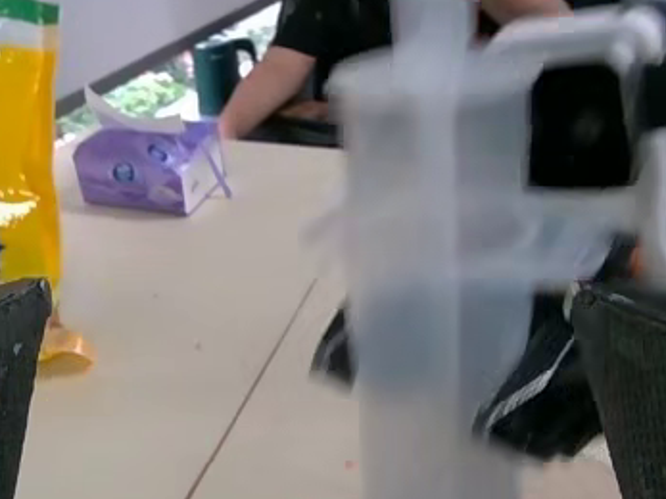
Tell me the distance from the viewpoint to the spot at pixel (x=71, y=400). 47.5 cm
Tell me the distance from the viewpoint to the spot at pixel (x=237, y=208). 71.2 cm
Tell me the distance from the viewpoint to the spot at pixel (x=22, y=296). 8.9 cm
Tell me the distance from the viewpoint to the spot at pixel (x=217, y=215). 69.7 cm
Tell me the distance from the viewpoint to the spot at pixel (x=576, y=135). 20.8 cm
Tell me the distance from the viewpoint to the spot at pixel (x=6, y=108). 50.1 cm
